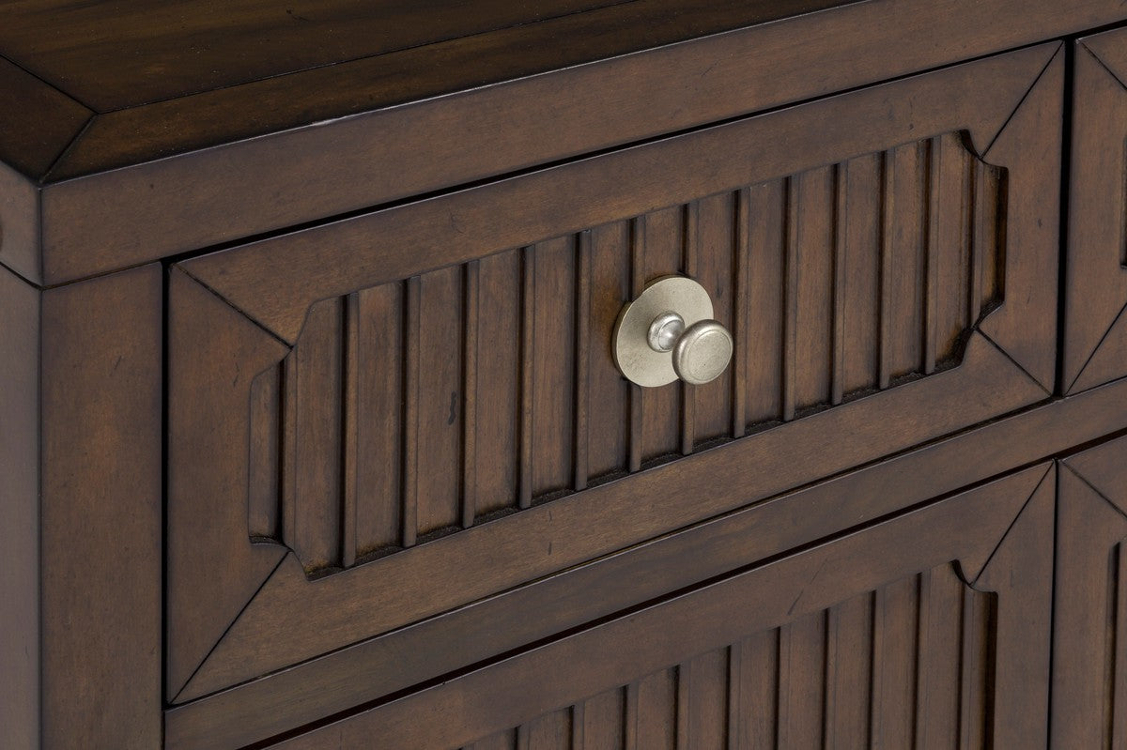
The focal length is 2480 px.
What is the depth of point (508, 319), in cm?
98.0
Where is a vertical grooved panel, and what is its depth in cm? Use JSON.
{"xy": [547, 364], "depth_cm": 99.6}
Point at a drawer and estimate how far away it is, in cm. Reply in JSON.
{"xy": [518, 389], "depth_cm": 99.2}
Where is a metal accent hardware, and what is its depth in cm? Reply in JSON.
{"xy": [671, 336], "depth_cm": 101.1}
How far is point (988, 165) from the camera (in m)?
1.111
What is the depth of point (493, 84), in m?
0.930
